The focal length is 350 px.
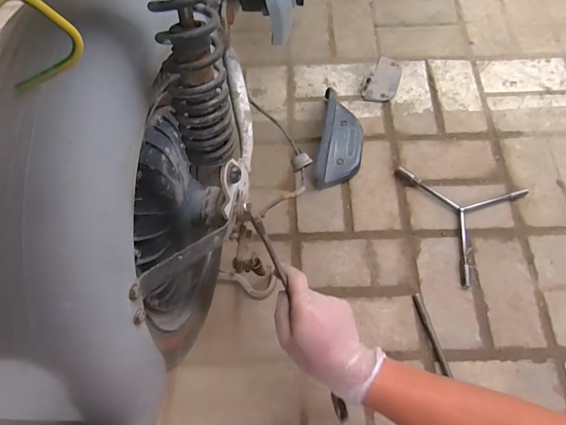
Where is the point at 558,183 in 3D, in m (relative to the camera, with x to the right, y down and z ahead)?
(0.502, -0.053, 0.634)

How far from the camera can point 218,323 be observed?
0.561 metres

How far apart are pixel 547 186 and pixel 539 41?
0.344m

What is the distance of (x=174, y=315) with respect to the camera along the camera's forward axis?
40.3 centimetres

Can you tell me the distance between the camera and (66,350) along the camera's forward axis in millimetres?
207

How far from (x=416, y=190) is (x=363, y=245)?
0.482ft

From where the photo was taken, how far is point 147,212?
30.4 cm

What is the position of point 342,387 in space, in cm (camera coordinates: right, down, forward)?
(5.9, 17.1, 34.0)

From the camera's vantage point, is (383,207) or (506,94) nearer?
(383,207)

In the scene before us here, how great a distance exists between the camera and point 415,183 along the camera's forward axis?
2.075 feet

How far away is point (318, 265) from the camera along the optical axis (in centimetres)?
59.6

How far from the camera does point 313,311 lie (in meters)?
0.365

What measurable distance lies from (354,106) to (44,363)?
65.5cm

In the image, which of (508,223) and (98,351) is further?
(508,223)

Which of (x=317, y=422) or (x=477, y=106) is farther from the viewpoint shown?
(x=477, y=106)

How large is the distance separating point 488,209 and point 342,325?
1.329 feet

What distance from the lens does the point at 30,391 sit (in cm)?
20.2

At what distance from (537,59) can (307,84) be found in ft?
1.596

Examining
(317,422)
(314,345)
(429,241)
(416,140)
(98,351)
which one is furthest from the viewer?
(416,140)

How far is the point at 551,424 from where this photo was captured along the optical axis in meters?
0.250

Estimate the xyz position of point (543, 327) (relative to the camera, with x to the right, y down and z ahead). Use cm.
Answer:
(41.2, 18.2, 54.9)

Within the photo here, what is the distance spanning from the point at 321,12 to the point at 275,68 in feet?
0.600

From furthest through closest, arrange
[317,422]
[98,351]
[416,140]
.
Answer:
[416,140]
[317,422]
[98,351]
